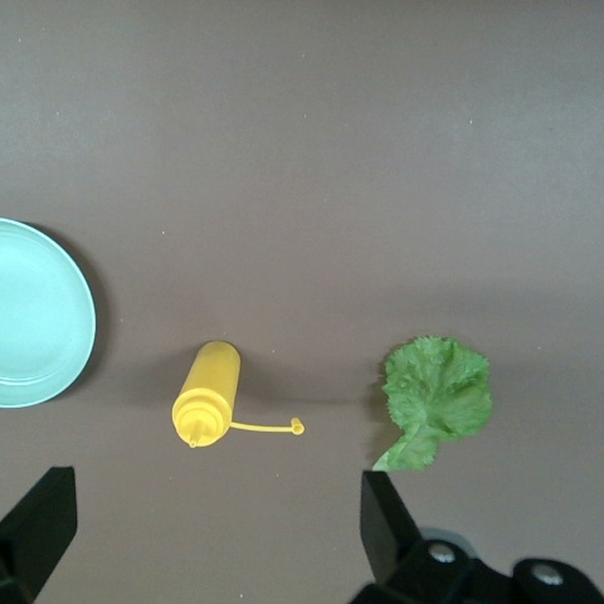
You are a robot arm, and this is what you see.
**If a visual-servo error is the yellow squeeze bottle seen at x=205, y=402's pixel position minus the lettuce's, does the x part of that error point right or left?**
left

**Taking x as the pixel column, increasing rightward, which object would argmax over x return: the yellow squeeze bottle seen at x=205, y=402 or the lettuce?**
the lettuce

